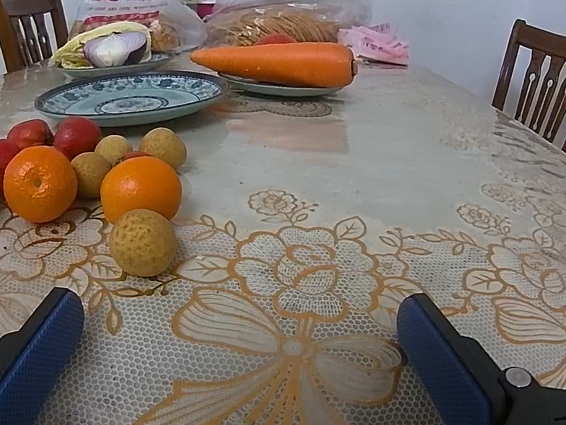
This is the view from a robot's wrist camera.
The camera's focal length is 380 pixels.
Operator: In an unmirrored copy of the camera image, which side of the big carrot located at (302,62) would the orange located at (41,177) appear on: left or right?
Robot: left
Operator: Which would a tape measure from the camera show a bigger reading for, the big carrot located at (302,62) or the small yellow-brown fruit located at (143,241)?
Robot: the big carrot
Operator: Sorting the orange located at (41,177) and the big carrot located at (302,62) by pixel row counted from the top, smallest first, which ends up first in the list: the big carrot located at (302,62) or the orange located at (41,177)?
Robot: the big carrot
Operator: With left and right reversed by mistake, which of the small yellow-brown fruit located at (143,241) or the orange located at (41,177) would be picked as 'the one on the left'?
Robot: the small yellow-brown fruit
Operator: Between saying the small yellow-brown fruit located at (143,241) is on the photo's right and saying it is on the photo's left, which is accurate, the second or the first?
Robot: the second
